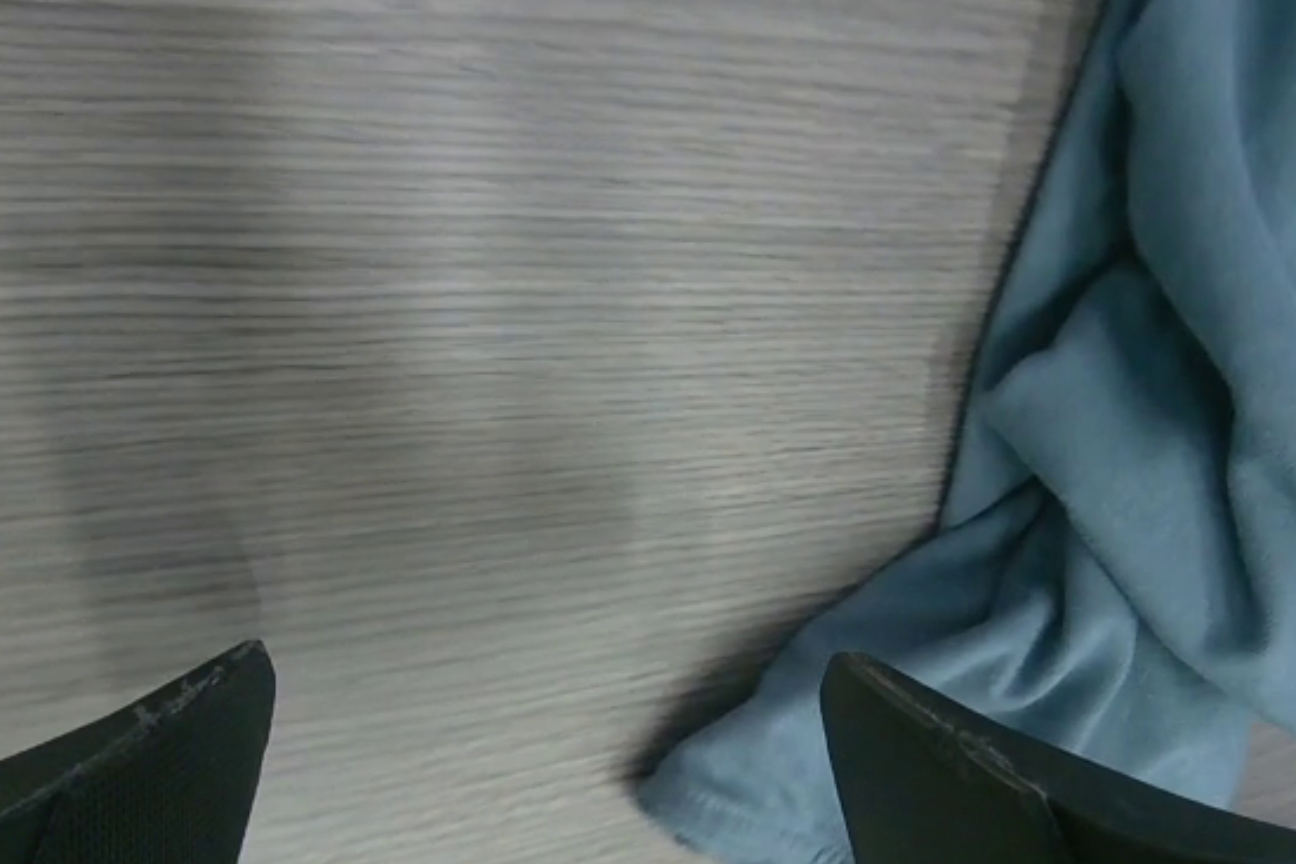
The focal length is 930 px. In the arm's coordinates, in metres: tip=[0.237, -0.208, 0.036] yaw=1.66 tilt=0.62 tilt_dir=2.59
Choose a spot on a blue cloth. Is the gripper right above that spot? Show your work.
Blue cloth: at (1115, 594)
Where the gripper would land: (499, 607)
Offset right in the image ≈ 0.119 m
Offset up in the image ≈ -0.004 m
Image right, in the arm's axes = (cos(yaw), sin(yaw)) = (cos(1.66), sin(1.66)) = (-0.089, 0.996)
Image up, in the arm's axes = (-sin(yaw), cos(yaw)) = (-0.996, -0.089)
Move = offset right · image right + offset up · image up = 0.119 · (-0.089, 0.996) + (-0.004) · (-0.996, -0.089) = (-0.007, 0.119) m
Target = tip + move = (0.237, -0.208) + (-0.007, 0.119) = (0.230, -0.089) m
Distance to move = √((-0.007)² + 0.119²) = 0.119 m
Lined up (within 0.02 m)? 0.119 ≥ 0.02, so no
